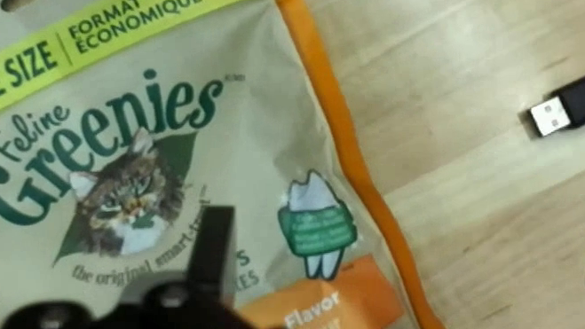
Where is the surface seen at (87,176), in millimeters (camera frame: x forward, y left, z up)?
(230, 72, -4)

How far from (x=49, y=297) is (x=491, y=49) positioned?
187 mm

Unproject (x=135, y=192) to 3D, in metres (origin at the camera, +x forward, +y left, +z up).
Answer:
(0.221, 0.053, -0.010)

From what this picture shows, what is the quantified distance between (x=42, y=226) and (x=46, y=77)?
0.183 feet

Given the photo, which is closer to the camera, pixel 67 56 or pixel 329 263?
pixel 329 263

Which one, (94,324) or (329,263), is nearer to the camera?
(94,324)

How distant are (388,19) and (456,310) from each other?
0.384 feet

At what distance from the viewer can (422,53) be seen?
0.845 feet

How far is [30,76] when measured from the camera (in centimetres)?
23.9

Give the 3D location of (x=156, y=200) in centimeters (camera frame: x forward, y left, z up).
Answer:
(21.5, 4.5, -1.2)

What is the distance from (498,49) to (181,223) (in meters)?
0.14

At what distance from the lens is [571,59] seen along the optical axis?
10.25 inches

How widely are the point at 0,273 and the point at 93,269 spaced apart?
0.04 meters

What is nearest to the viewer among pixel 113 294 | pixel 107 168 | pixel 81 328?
pixel 81 328

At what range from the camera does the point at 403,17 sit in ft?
0.85

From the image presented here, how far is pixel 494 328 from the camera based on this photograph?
0.25 meters

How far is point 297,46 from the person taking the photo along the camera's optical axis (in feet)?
0.78

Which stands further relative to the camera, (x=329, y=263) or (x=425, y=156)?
(x=425, y=156)

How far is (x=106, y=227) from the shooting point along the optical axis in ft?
0.71

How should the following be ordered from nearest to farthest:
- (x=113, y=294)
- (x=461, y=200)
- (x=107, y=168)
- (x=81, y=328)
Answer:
(x=81, y=328), (x=113, y=294), (x=107, y=168), (x=461, y=200)

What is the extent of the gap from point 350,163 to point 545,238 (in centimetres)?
8.6

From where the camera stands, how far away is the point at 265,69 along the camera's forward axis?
0.23 metres

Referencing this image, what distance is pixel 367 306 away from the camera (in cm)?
20.4
